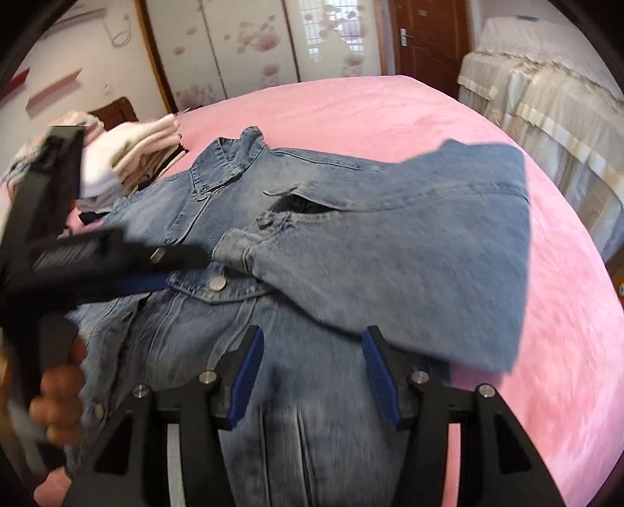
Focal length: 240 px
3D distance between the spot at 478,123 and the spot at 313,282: 22.7 inches
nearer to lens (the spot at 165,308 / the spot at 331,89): the spot at 165,308
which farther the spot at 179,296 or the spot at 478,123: the spot at 478,123
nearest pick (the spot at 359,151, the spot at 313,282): the spot at 313,282
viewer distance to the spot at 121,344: 6.5 inches
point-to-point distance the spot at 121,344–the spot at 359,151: 15.6 inches
